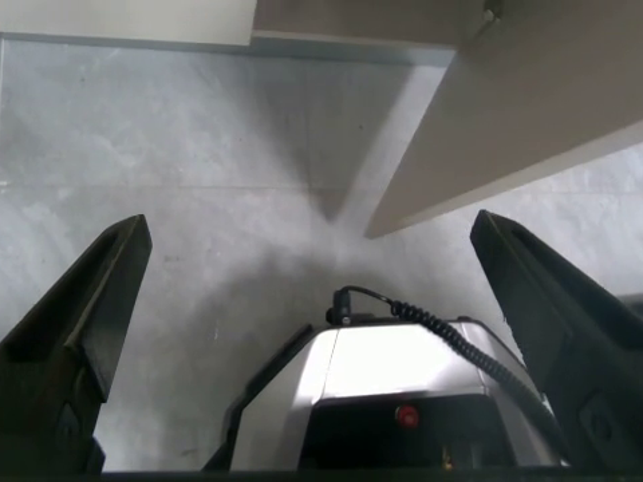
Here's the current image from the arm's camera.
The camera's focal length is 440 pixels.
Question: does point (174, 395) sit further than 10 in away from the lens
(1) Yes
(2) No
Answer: (1)

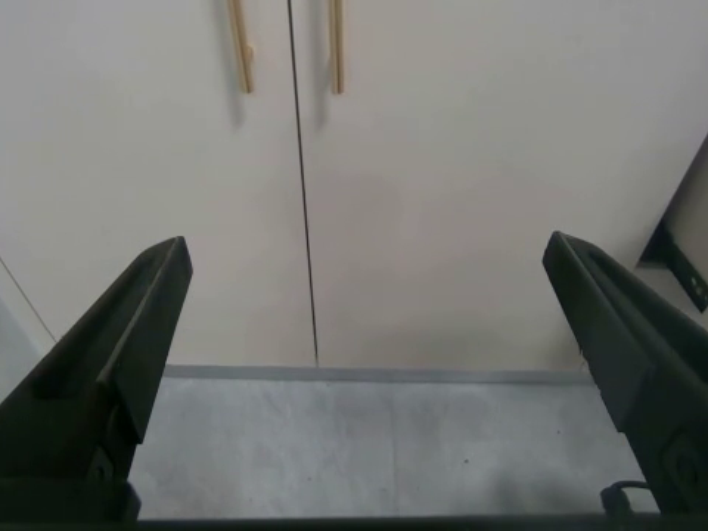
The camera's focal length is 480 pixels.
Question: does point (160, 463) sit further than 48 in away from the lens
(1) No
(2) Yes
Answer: (1)

